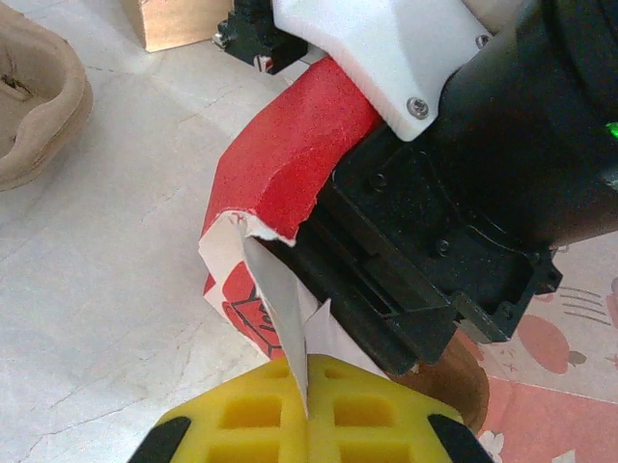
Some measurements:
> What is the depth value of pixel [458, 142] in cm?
Pixel [458, 142] sits about 9 centimeters away.
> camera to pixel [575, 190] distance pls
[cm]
Roughly 8 centimeters from the viewpoint.
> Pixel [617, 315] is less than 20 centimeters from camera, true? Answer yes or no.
No
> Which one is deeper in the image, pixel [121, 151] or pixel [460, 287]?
Looks like pixel [121, 151].
